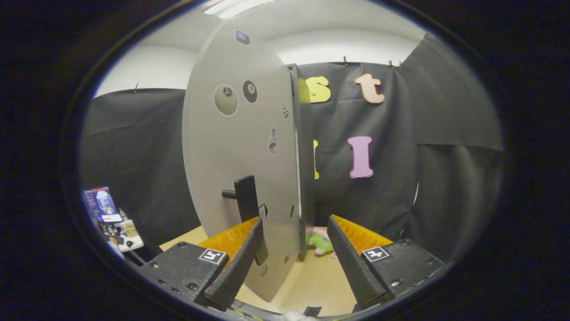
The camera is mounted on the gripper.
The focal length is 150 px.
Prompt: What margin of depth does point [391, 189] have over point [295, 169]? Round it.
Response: about 40 cm

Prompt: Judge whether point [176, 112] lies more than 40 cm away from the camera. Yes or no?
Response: yes

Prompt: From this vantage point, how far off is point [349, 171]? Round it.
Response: about 94 cm

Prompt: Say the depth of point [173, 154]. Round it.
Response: about 103 cm

